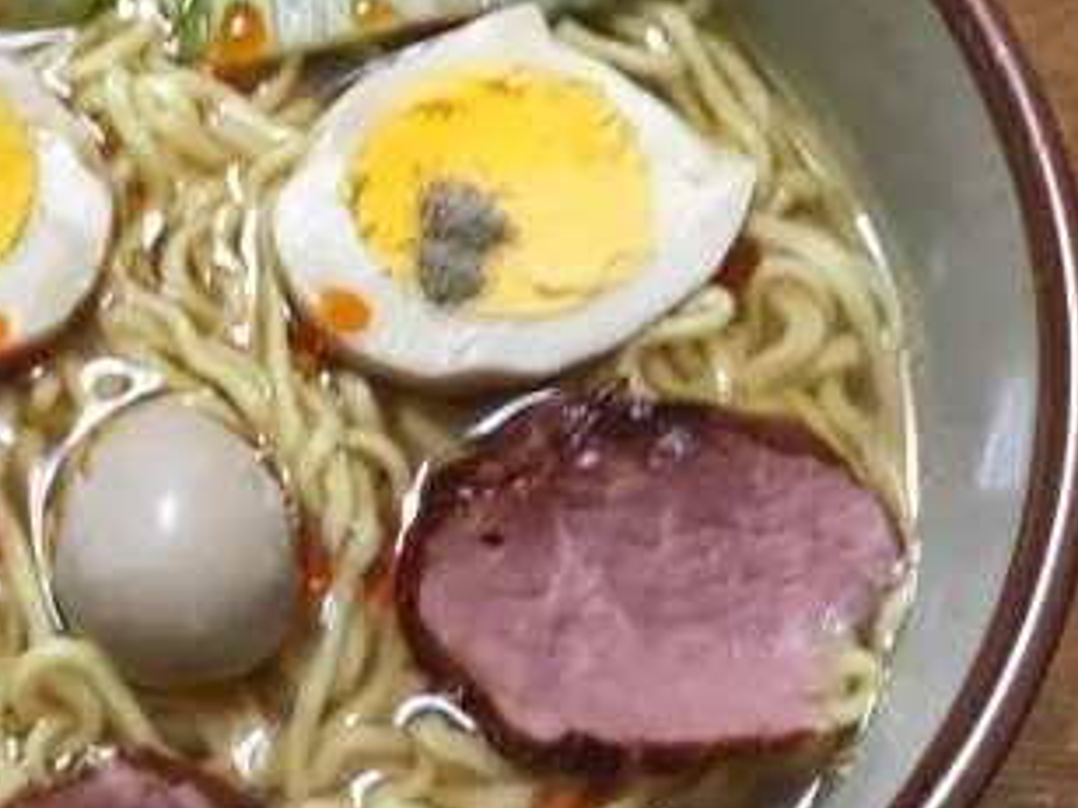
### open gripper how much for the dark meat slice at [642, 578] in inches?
2.2

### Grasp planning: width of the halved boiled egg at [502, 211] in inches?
1.6

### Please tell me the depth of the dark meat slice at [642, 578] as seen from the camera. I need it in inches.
16.4

